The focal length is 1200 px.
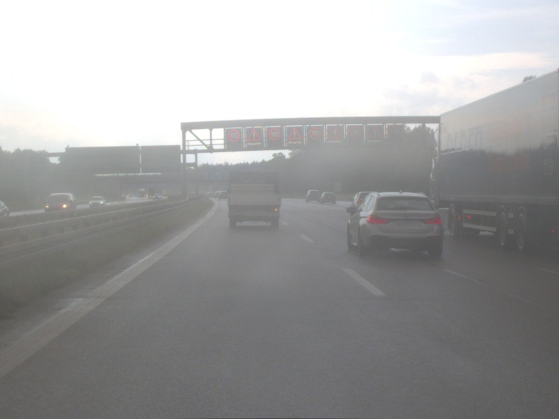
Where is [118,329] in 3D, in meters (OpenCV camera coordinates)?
(-1.77, 1.31, 13.18)

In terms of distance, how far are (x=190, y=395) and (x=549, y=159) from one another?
636 inches

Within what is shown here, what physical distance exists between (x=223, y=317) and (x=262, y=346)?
2.47 m

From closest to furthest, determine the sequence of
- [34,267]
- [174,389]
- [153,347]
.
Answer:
1. [174,389]
2. [153,347]
3. [34,267]

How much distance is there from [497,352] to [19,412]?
493 centimetres

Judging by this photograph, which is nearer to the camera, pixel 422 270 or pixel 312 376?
pixel 312 376

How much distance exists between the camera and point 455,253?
24644 mm

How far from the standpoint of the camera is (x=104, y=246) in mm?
28188

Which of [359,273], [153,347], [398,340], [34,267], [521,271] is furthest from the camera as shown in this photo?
[521,271]

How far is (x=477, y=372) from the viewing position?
10.2 metres

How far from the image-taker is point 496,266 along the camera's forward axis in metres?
24.4

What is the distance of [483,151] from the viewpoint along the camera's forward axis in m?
24.1

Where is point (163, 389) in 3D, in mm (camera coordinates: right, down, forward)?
(-893, 1374, 9186)

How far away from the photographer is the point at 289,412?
8.40m

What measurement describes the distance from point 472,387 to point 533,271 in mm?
14869

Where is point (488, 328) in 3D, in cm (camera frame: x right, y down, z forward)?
(231, 131, 1329)

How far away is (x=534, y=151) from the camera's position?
23.8m

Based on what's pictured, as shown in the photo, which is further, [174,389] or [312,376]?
[312,376]

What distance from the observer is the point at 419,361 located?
10626 mm

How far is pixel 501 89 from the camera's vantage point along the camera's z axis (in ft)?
78.3

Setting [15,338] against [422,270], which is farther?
[422,270]

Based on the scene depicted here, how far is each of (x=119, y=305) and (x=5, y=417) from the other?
7683 mm

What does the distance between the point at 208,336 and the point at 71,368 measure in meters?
2.20
